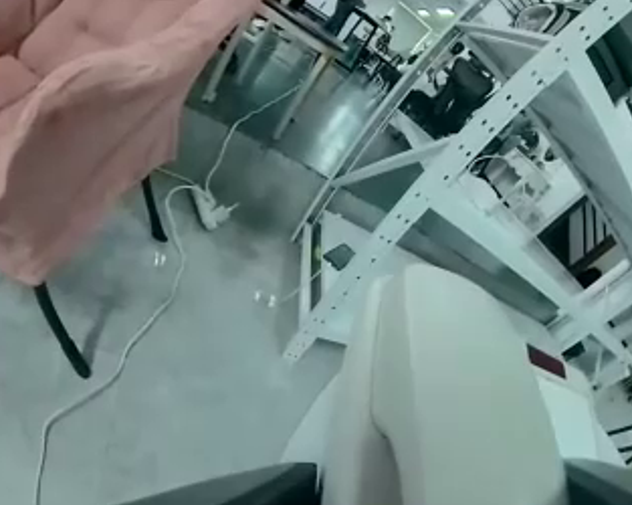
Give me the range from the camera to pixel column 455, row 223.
60.1 cm.
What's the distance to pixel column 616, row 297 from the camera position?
143.3 cm.
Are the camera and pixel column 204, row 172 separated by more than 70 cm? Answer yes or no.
Yes.
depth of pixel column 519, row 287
161.0 cm.
